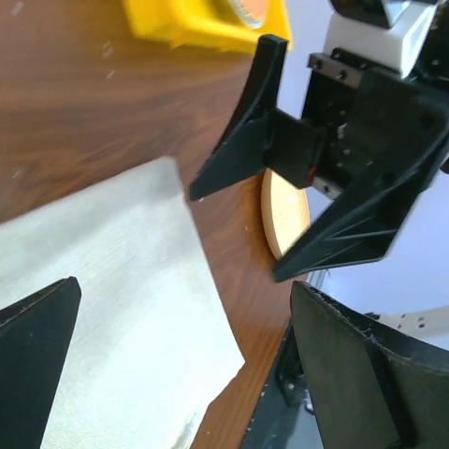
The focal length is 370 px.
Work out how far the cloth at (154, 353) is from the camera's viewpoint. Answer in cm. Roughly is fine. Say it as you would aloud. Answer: Thirty-two centimetres
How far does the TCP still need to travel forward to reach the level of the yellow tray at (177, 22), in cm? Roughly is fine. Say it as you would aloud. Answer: Twenty-six centimetres
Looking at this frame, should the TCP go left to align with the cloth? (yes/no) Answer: Yes
